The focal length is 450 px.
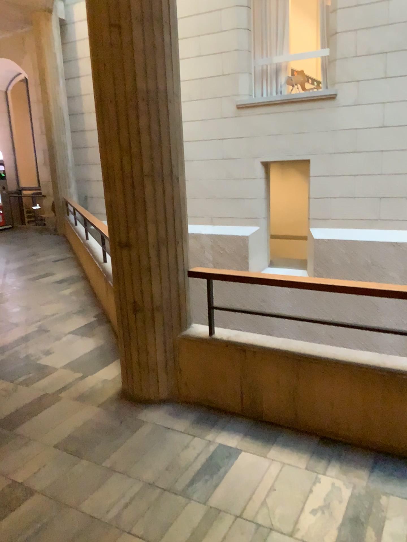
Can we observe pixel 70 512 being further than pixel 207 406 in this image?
No

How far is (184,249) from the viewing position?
122 inches

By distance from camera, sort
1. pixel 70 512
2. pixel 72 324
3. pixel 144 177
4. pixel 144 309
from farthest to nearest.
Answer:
pixel 72 324, pixel 144 309, pixel 144 177, pixel 70 512

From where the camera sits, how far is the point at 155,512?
2.13 m

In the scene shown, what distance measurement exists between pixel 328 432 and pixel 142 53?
2458 mm

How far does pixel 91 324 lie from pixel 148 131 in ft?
8.09

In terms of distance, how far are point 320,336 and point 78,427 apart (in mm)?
1601

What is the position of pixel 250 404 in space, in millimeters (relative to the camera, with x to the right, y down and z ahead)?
(302, 886, 2863)

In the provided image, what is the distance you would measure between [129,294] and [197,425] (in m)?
0.94

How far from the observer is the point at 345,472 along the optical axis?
2344mm

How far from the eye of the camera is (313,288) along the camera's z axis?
2.57 m

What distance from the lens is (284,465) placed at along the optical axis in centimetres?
241

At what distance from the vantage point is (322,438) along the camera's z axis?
264cm

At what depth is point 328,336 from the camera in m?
2.63

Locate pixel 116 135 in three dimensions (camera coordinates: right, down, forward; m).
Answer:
(-0.52, -0.78, 2.71)

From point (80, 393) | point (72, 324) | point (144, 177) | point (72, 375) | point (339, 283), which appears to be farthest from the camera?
point (72, 324)

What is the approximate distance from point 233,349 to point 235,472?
744 mm

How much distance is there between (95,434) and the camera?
9.06 feet

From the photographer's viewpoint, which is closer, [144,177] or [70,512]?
[70,512]

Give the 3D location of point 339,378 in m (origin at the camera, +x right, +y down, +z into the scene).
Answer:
(0.77, 0.64, 2.54)

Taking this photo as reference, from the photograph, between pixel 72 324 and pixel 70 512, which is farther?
pixel 72 324

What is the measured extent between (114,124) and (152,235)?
70cm

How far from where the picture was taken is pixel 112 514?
6.99ft
